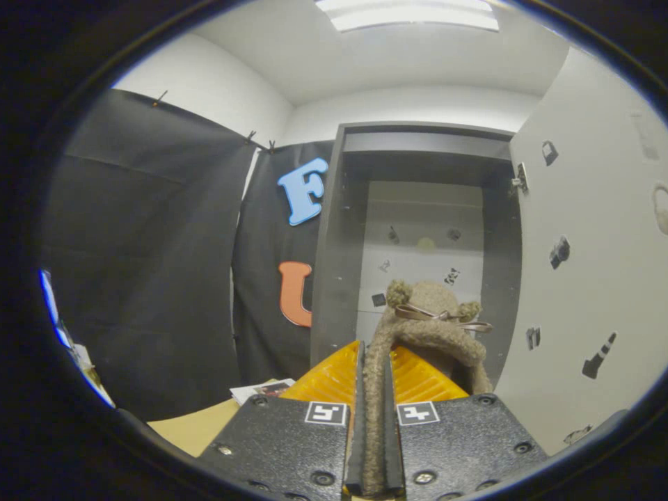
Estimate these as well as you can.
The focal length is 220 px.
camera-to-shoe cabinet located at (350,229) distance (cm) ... 53
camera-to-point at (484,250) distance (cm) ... 53
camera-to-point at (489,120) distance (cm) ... 106
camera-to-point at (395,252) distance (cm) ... 63
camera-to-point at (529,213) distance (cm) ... 25
